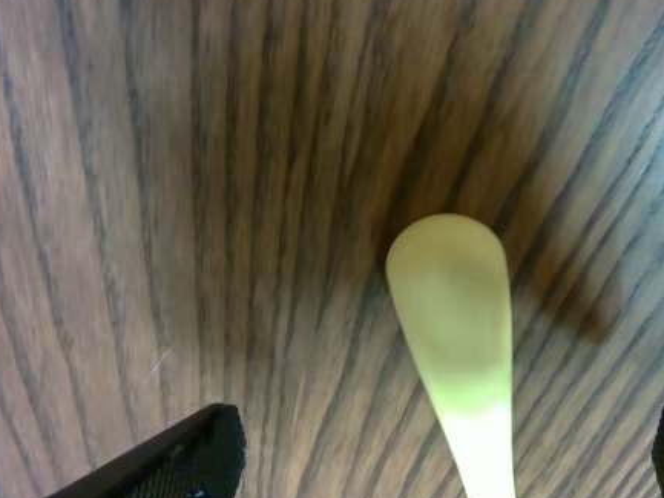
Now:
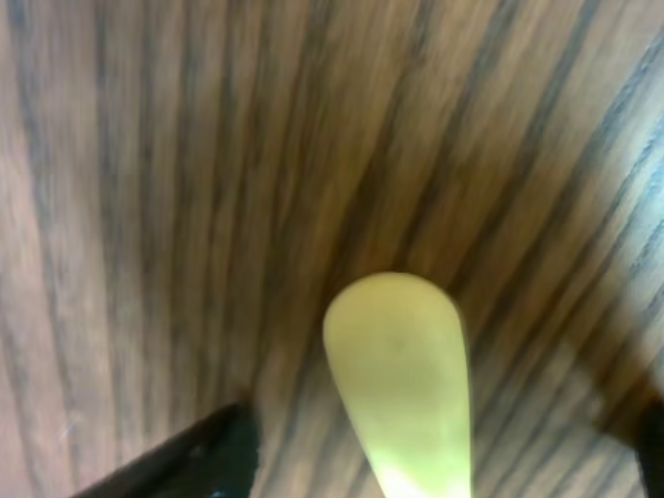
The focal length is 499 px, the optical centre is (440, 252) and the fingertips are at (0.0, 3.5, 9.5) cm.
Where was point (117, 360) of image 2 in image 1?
[202, 303]
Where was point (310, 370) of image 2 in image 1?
[369, 305]
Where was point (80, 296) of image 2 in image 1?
[172, 246]
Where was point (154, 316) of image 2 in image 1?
[235, 261]
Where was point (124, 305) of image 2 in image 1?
[210, 253]
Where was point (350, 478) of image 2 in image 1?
[403, 403]
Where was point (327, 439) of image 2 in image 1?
[384, 368]
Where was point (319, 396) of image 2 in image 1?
[377, 329]
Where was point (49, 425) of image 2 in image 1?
[144, 362]
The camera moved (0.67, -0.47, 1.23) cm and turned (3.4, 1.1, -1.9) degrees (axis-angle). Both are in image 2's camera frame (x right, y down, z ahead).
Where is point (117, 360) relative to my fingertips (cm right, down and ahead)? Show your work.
Same point in image 1: (202, 303)
Lens distortion: small
Without the rotation = (202, 303) rotated by (-3.4, -1.1, 1.9) degrees = (186, 326)
Shift in x = 186 - 117 = 69 px
Pixels from centre = 186 - 440 = -254 px
Depth = (focal length * move right - pixels from centre * move ahead) / shift = (499 * 0.67 - (-254) * 1.23) / 69 = (334.33 - (-312.42)) / 69 = 646.75 / 69 = 9.4 cm
Right of the camera = (x - centre x) * depth / focal length = (117 - 440) * 9.4 / 499 = -6.1 cm
Down from the camera = (y - centre y) * depth / focal length = (360 - 252) * 9.4 / 499 = 2.0 cm
From the fingertips = (right, down, depth) - fingertips = (-6.1, 2.0, 9.4) - (0.0, 3.5, 9.5) = (-6.1, -1.5, -0.1) cm
If I closed now, would that point be between the fingertips? no
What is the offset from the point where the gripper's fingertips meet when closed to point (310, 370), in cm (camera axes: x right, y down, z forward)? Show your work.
Same point in image 1: (369, 305)
Lens distortion: small
Without the rotation = (369, 305) rotated by (-3.4, -1.1, 1.9) degrees = (356, 333)
Shift in x = 356 - 310 = 46 px
Pixels from centre = 356 - 440 = -84 px
Depth = (focal length * move right - pixels from centre * move ahead) / shift = (499 * 0.67 - (-84) * 1.23) / 46 = (334.33 - (-103.32)) / 46 = 437.65 / 46 = 9.5 cm
Right of the camera = (x - centre x) * depth / focal length = (310 - 440) * 9.5 / 499 = -2.5 cm
Down from the camera = (y - centre y) * depth / focal length = (370 - 252) * 9.5 / 499 = 2.2 cm
From the fingertips = (right, down, depth) - fingertips = (-2.5, 2.2, 9.5) - (0.0, 3.5, 9.5) = (-2.5, -1.3, 0.0) cm
If I closed now, would that point be between the fingertips? maybe
